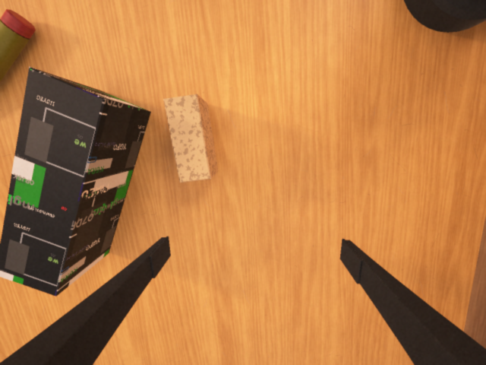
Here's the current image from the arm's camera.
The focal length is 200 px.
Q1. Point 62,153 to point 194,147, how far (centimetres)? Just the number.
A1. 8.0

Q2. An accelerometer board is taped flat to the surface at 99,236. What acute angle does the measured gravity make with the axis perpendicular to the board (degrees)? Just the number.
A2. 90

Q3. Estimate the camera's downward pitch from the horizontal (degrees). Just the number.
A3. 78

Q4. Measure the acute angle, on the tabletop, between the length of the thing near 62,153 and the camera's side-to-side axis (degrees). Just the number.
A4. 67

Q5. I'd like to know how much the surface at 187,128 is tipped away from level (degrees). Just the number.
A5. 0

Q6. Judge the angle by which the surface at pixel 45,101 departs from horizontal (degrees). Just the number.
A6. 0

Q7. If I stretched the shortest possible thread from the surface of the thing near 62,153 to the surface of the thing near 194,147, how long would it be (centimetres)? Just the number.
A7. 2.7

